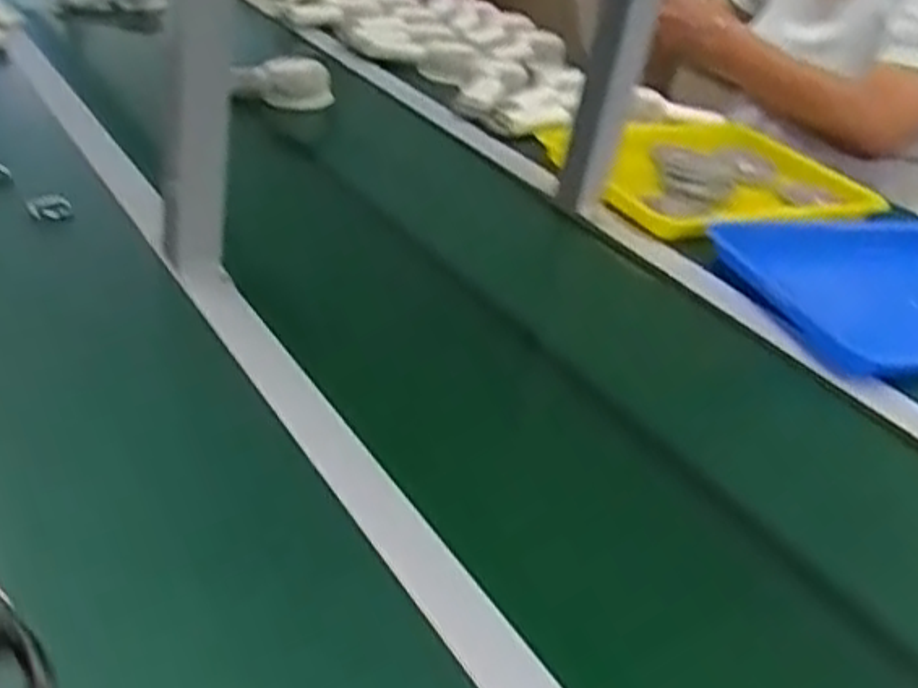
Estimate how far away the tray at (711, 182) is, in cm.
114.4
